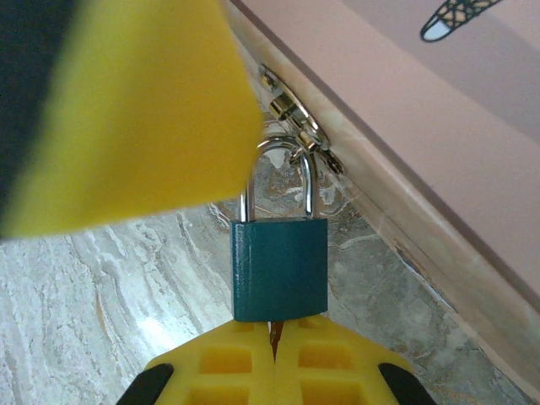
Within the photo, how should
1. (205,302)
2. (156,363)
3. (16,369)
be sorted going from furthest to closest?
(16,369) > (205,302) > (156,363)

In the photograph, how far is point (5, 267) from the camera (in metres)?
0.179

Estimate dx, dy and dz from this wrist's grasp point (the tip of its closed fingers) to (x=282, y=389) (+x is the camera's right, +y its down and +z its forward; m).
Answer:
(0.001, -0.003, -0.037)

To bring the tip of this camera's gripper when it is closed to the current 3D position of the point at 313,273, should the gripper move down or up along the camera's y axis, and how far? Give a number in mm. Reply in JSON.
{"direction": "up", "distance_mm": 18}

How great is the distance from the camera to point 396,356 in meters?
0.066

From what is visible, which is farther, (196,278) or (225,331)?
(196,278)

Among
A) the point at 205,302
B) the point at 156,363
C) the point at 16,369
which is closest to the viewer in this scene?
the point at 156,363

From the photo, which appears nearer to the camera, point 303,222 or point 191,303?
point 303,222

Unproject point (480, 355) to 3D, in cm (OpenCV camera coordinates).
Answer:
(7.0, 5.1, 10.9)

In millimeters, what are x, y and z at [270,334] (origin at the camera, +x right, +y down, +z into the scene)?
(0, 31, 77)

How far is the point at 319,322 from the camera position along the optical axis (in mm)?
83

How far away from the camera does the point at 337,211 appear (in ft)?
0.441

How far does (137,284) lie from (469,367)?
137 mm

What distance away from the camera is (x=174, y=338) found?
0.142 m

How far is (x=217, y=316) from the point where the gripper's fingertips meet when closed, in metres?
0.052

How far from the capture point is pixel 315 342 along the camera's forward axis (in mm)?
72

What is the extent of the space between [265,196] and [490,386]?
0.105 meters

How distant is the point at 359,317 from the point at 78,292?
13.4cm

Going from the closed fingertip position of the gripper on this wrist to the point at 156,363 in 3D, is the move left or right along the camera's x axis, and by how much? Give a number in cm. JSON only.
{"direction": "left", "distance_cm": 2.4}

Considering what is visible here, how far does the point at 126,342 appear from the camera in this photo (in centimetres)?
14.8

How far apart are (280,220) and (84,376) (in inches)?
5.24

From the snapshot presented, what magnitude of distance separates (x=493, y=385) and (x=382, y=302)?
1.62 inches

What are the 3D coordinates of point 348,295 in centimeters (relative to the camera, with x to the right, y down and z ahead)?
(2.9, 3.6, 12.6)

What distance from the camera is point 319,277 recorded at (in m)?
0.085

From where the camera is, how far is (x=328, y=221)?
135 mm

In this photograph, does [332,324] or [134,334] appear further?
[134,334]

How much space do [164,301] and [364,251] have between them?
3.55 inches
